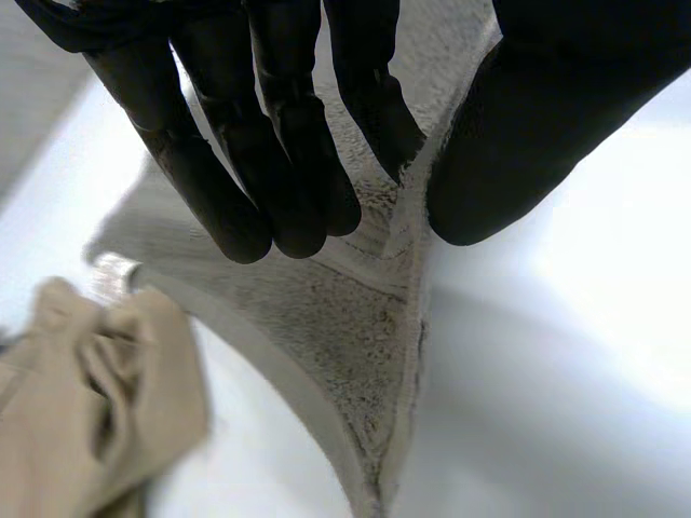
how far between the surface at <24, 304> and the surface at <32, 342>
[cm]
Best guess: 12.4 cm.

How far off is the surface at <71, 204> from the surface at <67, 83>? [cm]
Approximately 23.7 cm.

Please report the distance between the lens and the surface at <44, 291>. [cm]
Roughly 37.5 cm.

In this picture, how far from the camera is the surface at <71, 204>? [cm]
Roughly 50.7 cm from the viewpoint.

